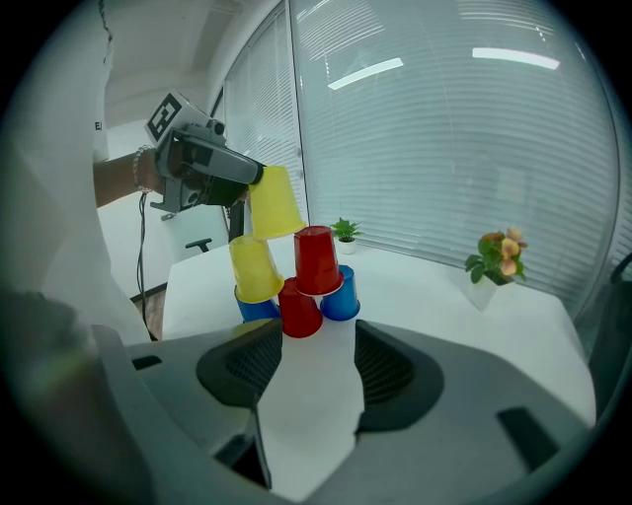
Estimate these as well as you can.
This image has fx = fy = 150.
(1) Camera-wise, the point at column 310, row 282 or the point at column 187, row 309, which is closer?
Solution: The point at column 310, row 282
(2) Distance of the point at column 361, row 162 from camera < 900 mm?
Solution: Yes
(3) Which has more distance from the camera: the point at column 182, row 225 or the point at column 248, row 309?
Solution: The point at column 182, row 225
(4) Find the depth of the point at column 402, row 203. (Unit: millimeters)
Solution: About 395 mm
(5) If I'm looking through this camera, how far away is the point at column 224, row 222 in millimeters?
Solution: About 2029 mm
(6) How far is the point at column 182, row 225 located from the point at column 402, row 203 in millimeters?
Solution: About 2407 mm
